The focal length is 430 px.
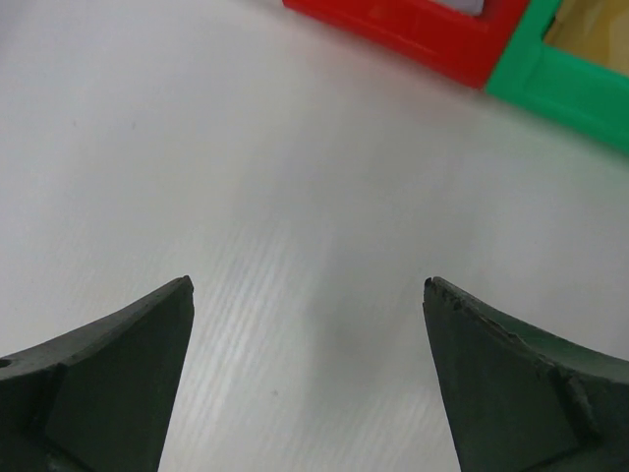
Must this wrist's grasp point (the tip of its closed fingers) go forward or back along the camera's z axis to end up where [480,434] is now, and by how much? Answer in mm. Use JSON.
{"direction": "back", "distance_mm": 48}

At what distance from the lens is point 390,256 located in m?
0.231

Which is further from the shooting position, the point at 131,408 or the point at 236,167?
the point at 236,167

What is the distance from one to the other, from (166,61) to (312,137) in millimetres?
111

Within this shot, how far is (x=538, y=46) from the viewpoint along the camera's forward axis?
0.627 feet

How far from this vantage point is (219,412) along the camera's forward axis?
0.231m

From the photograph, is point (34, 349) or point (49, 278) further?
point (49, 278)

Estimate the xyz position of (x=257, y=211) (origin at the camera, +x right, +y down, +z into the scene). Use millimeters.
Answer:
(-33, -14, 246)

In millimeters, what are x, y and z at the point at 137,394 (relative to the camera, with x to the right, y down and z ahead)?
(-43, 38, 102)

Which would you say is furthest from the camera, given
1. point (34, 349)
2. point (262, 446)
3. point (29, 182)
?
point (29, 182)

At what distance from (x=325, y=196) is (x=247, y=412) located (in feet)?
0.414

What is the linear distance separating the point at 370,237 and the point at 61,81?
0.231 meters

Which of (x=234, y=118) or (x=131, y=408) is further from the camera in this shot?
(x=234, y=118)

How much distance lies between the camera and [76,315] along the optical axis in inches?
9.98

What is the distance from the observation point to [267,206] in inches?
9.67

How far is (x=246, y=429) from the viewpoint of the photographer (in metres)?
0.228

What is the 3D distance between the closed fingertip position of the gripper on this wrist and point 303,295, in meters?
0.087

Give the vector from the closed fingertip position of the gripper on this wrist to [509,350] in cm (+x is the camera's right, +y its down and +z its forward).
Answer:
(4.2, 0.6, -6.4)

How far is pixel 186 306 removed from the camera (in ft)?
0.461

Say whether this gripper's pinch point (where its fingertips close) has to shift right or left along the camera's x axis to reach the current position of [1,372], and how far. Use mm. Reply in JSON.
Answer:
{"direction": "left", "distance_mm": 48}

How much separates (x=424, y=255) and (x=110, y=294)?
0.604 ft

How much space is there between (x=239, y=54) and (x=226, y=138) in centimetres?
5.5

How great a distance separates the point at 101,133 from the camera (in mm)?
270

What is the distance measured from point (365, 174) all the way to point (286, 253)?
63mm

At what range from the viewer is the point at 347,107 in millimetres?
248

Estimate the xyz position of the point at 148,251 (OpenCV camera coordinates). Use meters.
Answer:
(-0.099, 0.009, 0.253)

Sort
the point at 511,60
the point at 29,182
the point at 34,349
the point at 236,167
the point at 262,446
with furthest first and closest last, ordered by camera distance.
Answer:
the point at 29,182 > the point at 236,167 > the point at 262,446 > the point at 511,60 > the point at 34,349
